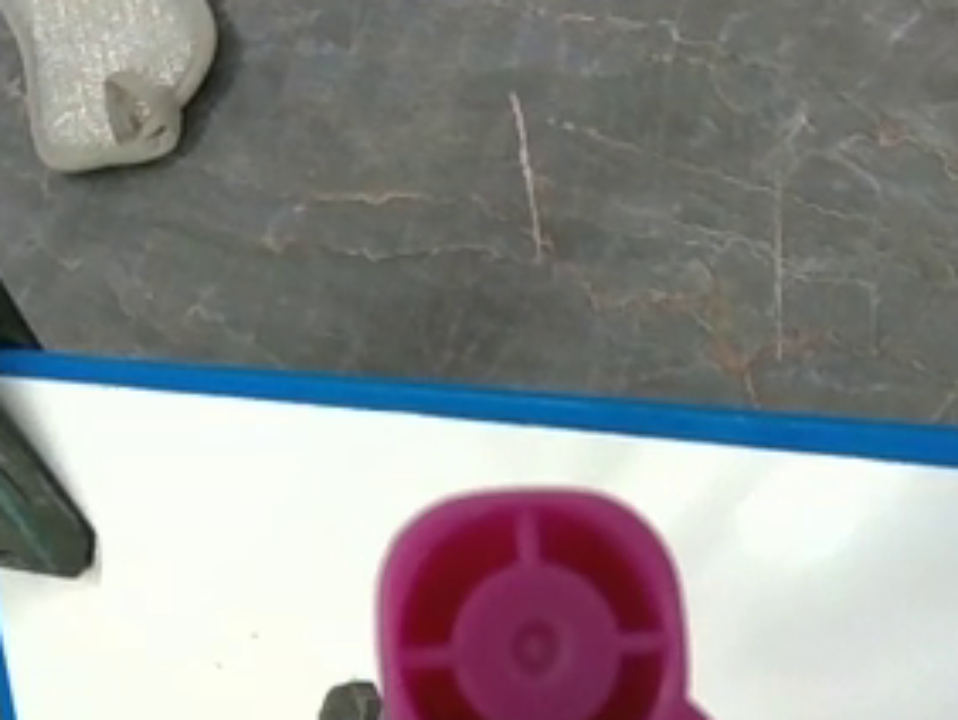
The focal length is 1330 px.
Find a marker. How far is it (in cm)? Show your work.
Position in the image: (535, 657)
Opposite edges: (378, 663), (687, 663)
Span in pixels = 687 − 378 = 309 px
Real span ≈ 2.0 cm
Distance from the camera = focal length × real span ÷ span in pixels = 1330 × 2.0 ÷ 309 = 8.6 cm
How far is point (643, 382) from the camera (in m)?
0.402
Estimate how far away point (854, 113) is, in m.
0.400
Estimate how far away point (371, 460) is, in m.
0.263
